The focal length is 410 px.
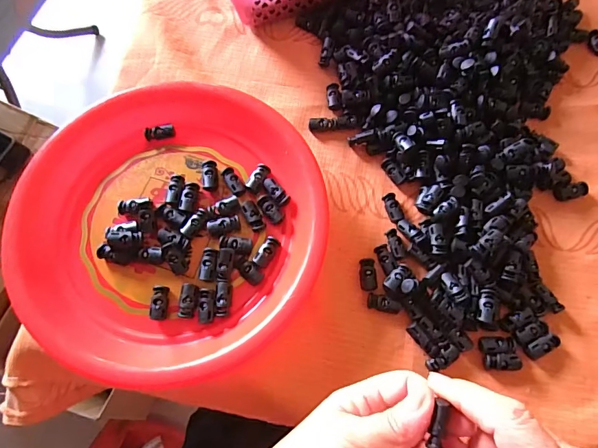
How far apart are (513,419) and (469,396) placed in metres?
0.03

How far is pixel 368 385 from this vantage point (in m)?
0.26

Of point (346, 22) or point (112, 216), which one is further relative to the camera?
point (346, 22)

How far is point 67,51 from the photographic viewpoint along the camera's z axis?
3.964 ft

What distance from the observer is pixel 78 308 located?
329 mm

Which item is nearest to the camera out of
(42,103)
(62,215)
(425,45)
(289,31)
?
(62,215)

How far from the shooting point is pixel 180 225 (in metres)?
0.35

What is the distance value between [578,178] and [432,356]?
222 mm

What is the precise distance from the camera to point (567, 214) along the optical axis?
37.3 centimetres

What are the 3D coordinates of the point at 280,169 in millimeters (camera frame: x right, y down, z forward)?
(-17, -50, 373)

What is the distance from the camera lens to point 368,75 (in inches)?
15.89

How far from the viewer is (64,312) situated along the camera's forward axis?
324 mm

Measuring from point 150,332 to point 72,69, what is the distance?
1.21 meters

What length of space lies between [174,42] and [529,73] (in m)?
0.37

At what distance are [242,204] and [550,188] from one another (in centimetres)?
28.1

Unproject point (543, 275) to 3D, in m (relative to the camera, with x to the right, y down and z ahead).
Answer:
(0.211, 0.045, 0.354)

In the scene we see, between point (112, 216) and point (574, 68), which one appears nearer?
point (112, 216)

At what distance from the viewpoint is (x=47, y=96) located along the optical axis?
1199 millimetres

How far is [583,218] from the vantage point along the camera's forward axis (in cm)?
37.3

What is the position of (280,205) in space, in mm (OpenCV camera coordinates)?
(-17, -17, 358)

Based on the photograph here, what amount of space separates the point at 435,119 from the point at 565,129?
0.457 feet

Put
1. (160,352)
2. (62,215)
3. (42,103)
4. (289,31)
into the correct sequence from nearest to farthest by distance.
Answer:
(160,352) < (62,215) < (289,31) < (42,103)

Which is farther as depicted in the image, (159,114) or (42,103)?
(42,103)
